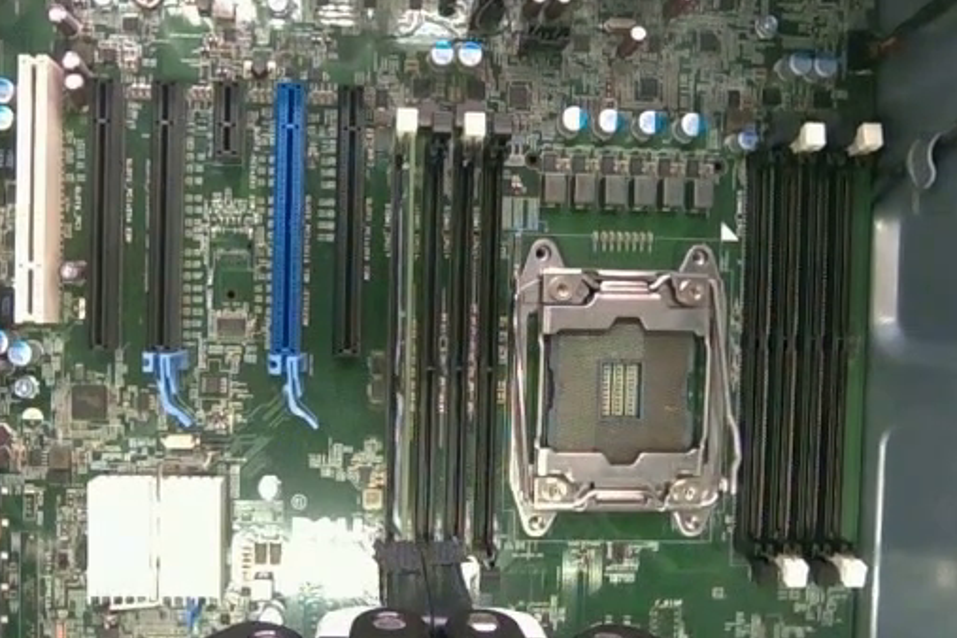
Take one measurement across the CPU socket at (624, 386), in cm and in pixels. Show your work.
Actual span ~ 8.4 cm
Endpoints: (624, 270), (624, 510)
Span in the image = 510 - 270 = 240 px
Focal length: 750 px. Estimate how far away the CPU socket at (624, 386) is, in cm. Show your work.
Depth = focal length * actual span / span in the image = 750 * 8.4 / 240 = 26.2 cm
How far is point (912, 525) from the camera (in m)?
0.249
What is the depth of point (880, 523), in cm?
26.2
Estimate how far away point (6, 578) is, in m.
0.256
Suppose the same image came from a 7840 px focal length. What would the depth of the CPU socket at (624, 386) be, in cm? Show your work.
Depth = focal length * actual span / span in the image = 7840 * 8.4 / 240 = 274.4 cm
